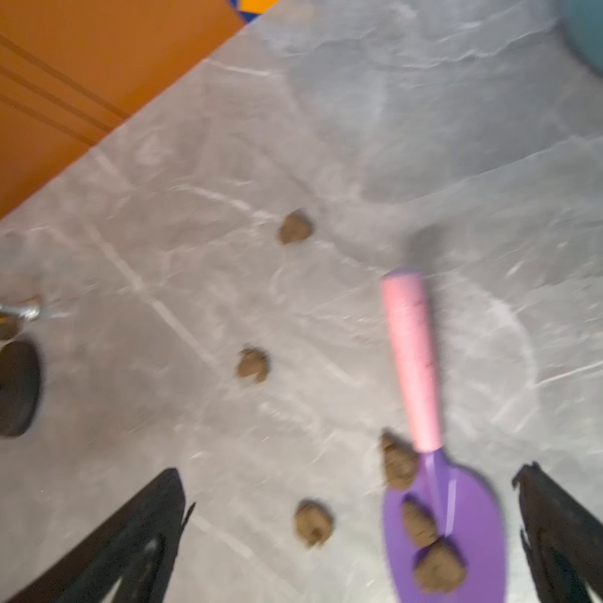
the pink-purple rounded handle_width: 2.3 cm
the pink-purple rounded handle observed depth: 19.9 cm
